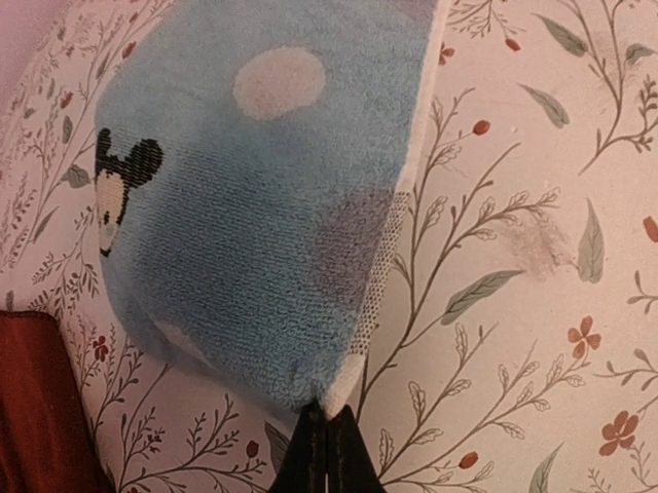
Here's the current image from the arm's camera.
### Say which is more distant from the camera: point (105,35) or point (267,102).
point (105,35)

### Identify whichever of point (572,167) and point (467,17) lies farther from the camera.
point (467,17)

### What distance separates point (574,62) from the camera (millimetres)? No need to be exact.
117

